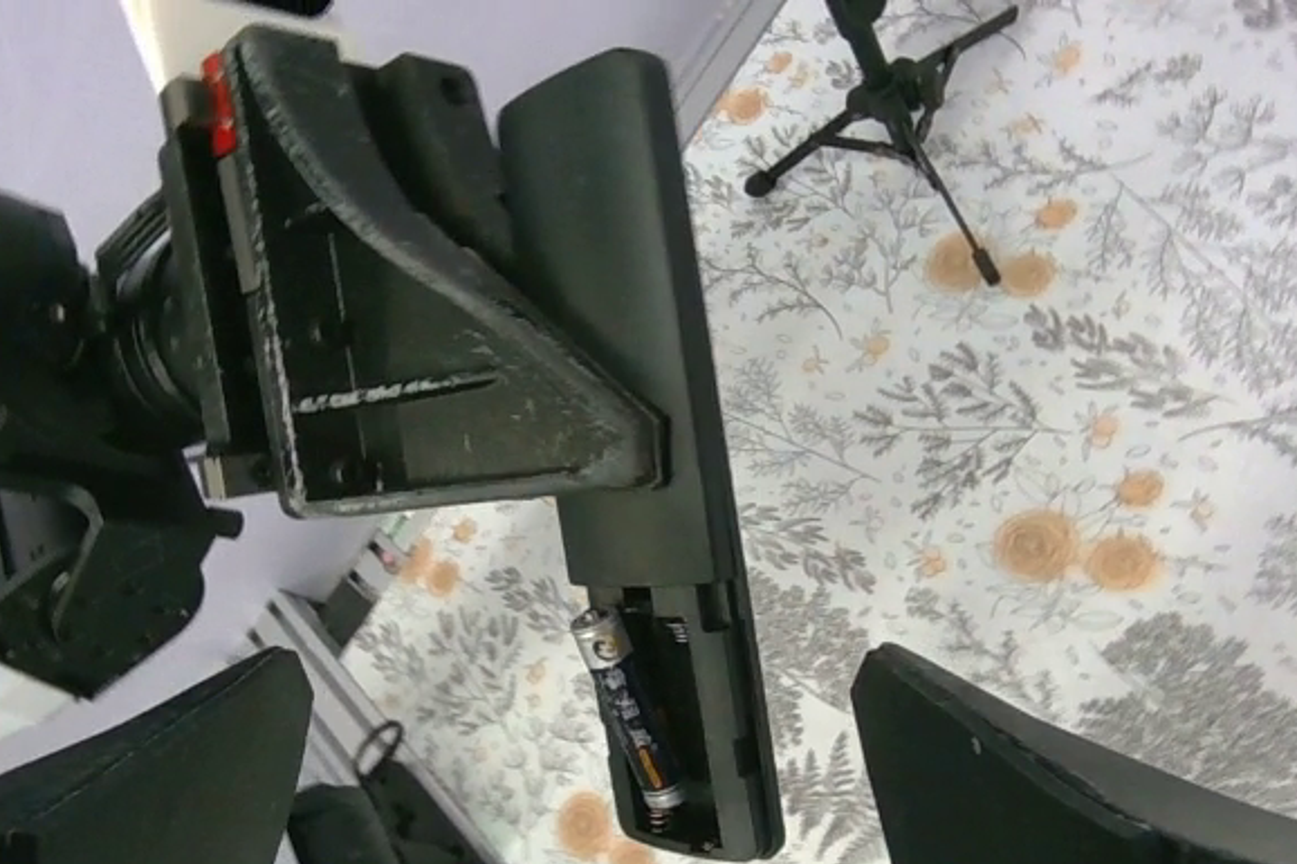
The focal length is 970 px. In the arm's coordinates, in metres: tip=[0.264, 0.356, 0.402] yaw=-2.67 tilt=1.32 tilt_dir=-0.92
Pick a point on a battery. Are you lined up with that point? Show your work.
Battery: pixel (600, 629)
Spot straight below the gripper: (701, 716)
Error right in the image ≈ -0.016 m
Error up in the image ≈ 0.017 m
Image right, in the arm's axes = (cos(yaw), sin(yaw)) = (cos(-2.67), sin(-2.67)) = (-0.891, -0.454)
Image up, in the arm's axes = (-sin(yaw), cos(yaw)) = (0.454, -0.891)
Move = error right × image right + error up × image up = -0.016 × (-0.891, -0.454) + 0.017 × (0.454, -0.891) = (0.022, -0.008) m
Target = tip + move = (0.264, 0.356) + (0.022, -0.008) = (0.286, 0.348) m
Distance to move = √(0.022² + (-0.008)²) = 0.023 m
Lined up (within 0.02 m)? 0.023 ≥ 0.02, so no
